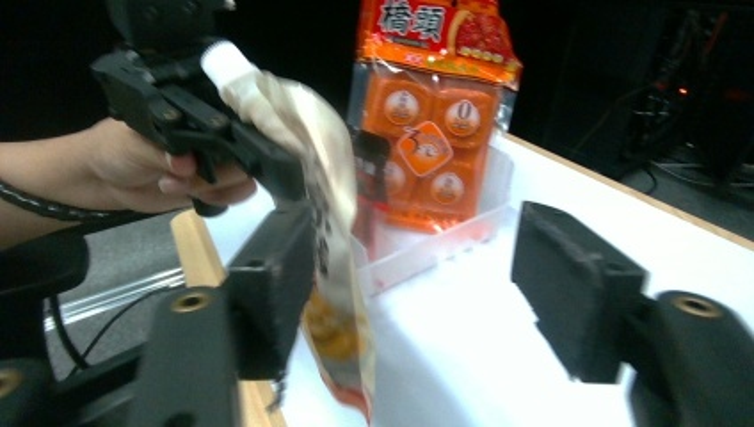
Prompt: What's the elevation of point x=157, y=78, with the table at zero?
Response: Its height is 23.8 cm.

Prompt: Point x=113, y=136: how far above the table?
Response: Its height is 20.1 cm.

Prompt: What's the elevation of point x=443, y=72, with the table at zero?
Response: It's 17.4 cm up.

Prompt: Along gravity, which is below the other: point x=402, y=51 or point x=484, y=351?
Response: It's point x=484, y=351.

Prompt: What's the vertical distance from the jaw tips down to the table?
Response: I'd estimate 21.6 cm.

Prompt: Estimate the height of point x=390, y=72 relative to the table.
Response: It's 17.6 cm up.

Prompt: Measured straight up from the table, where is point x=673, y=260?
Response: Its height is 0.0 cm.

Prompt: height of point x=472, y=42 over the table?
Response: It's 20.1 cm up.

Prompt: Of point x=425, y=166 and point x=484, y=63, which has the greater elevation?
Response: It's point x=484, y=63.

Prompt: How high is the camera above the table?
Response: It's 28.4 cm up.

